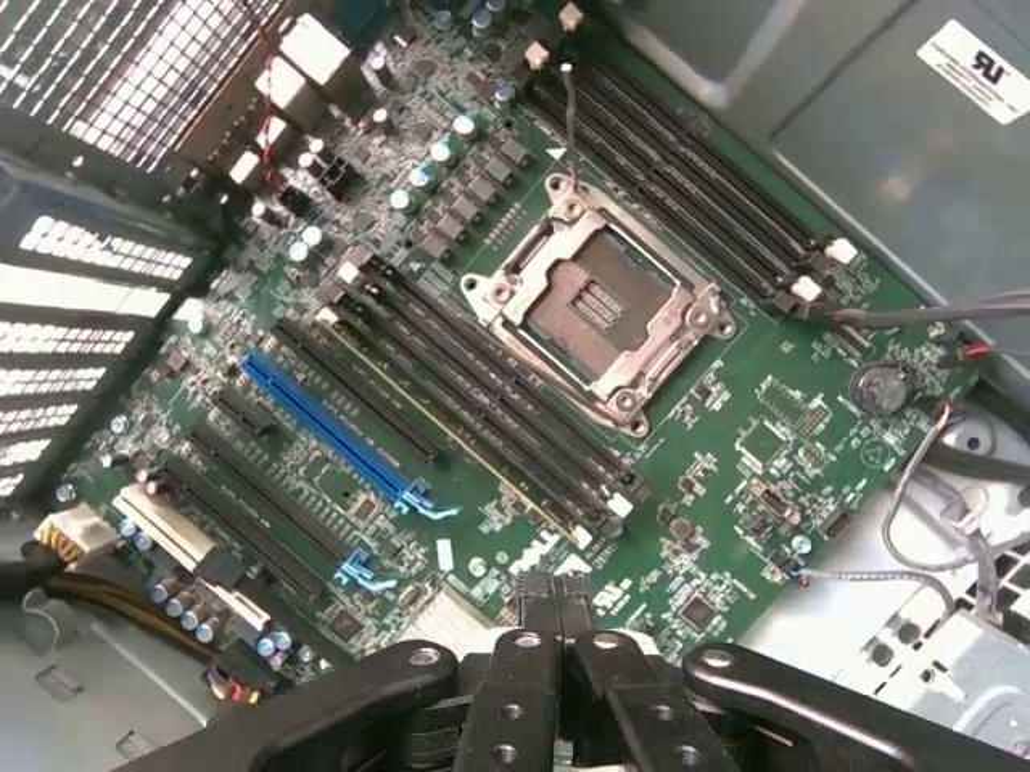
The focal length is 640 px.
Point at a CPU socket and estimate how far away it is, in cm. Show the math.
Pixel: (591, 301)
Edge pixels: (523, 241), (673, 370)
Size in the image = sqrt((673 - 523)**2 + (370 - 241)**2) = 198 px
Physical size ~ 8.4 cm
Depth = focal length * physical size / size in the image = 640 * 8.4 / 198 = 27.2 cm
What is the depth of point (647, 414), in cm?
27.7
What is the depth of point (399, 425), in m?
0.272
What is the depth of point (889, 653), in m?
0.287
